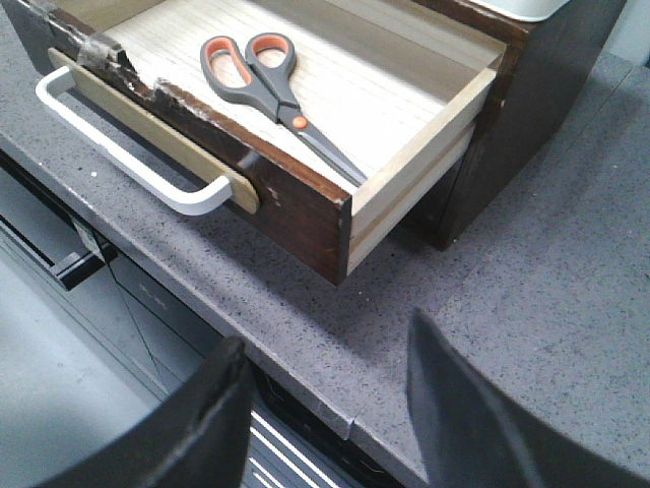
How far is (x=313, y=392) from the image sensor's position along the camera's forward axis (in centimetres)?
36.0

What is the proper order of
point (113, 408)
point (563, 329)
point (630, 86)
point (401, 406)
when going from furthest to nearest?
point (113, 408), point (630, 86), point (563, 329), point (401, 406)

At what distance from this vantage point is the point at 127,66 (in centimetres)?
31.4

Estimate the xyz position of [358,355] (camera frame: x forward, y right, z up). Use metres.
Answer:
(0.379, 0.027, -0.093)

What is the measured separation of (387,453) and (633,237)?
12.32 inches

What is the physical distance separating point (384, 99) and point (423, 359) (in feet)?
1.017

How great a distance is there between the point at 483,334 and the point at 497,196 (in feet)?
0.513

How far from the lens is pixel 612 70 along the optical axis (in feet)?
2.113

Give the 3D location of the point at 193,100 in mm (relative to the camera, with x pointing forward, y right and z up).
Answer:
(276, -71, 73)

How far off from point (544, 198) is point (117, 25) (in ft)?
1.388

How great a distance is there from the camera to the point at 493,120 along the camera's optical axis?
333 mm

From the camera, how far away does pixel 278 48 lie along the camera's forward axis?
41.3cm

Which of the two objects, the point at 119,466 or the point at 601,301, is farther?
the point at 601,301

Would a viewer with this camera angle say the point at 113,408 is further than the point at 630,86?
Yes

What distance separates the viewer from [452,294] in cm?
41.6

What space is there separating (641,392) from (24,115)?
2.016 ft

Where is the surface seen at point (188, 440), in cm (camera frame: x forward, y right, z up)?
(7.2, -1.9, -3.0)

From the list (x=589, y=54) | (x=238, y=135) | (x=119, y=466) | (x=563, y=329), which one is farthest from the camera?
(x=589, y=54)

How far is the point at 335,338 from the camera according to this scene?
1.267ft

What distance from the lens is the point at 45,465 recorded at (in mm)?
1055

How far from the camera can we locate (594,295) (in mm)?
425

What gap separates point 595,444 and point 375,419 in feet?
0.497

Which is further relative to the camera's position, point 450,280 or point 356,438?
point 450,280
